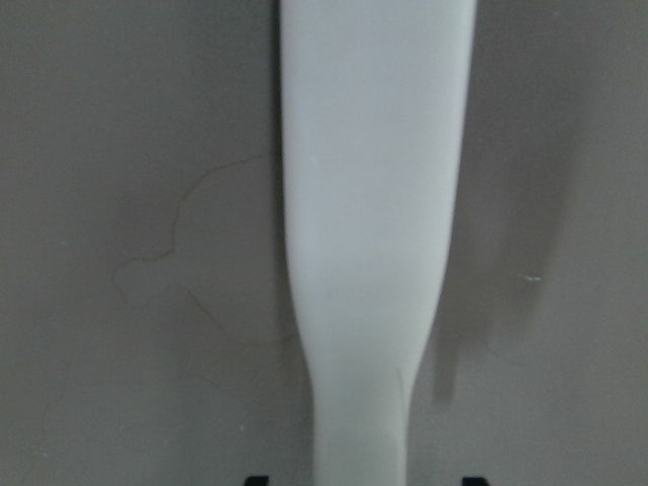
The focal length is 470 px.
**Is the surface at x=195, y=19 nearer than 20 centimeters to the camera or not? Return a boolean.**
true

**is the surface at x=93, y=468 nearer to camera compared to the surface at x=546, y=228
Return a boolean.**
false

**What's the as-the-crow-flies distance from the surface at x=449, y=387 to the surface at x=540, y=311 in centimetres? A rough figure will do.**
4 centimeters

**For this image, determine the depth of the surface at x=540, y=311. I need it in centimetres. A rough figure will do.**
17 centimeters

